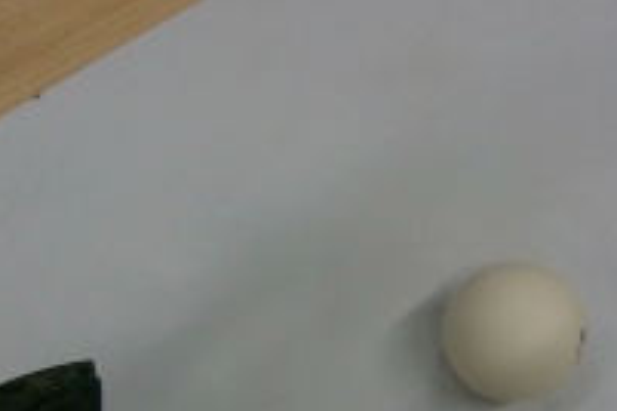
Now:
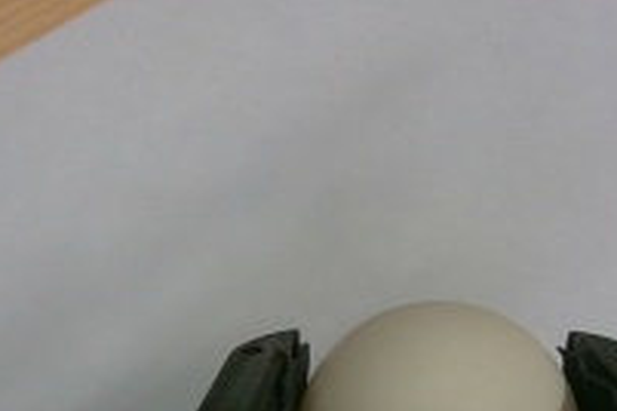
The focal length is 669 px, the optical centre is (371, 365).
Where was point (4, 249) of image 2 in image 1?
[102, 218]
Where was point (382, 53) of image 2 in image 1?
[434, 44]
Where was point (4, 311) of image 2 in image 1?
[103, 270]
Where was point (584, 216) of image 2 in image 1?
out of view
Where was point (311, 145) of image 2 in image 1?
[376, 122]
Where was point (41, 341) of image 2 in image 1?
[138, 296]
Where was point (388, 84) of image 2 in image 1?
[441, 69]
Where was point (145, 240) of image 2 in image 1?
[230, 207]
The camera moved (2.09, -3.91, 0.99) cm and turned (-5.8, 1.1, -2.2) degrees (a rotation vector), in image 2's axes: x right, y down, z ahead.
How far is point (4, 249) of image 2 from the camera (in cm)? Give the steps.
Match in image 1: (102, 218)
Lens distortion: small
Without the rotation = (102, 218) rotated by (5.8, -1.1, 2.2) degrees = (86, 133)
Disparity in y = 133 − 249 = -116 px
Pixels from centre = 133 − 365 = -232 px
Depth = (focal length × move down − pixels from centre × move ahead) ÷ disparity = (669 × (-3.91) − (-232) × 0.99) ÷ (-116) = (-2615.79 − (-229.68)) ÷ (-116) = -2386.11 ÷ (-116) = 20.6 cm
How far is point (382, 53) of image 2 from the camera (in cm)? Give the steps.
Match in image 1: (434, 44)
Lens distortion: small
Without the rotation = (434, 44) rotated by (5.8, -1.1, 2.2) degrees = (439, -41)
Disparity in y = -41 − 53 = -94 px
Pixels from centre = -41 − 365 = -406 px
Depth = (focal length × move down − pixels from centre × move ahead) ÷ disparity = (669 × (-3.91) − (-406) × 0.99) ÷ (-94) = (-2615.79 − (-401.94)) ÷ (-94) = -2213.85 ÷ (-94) = 23.6 cm
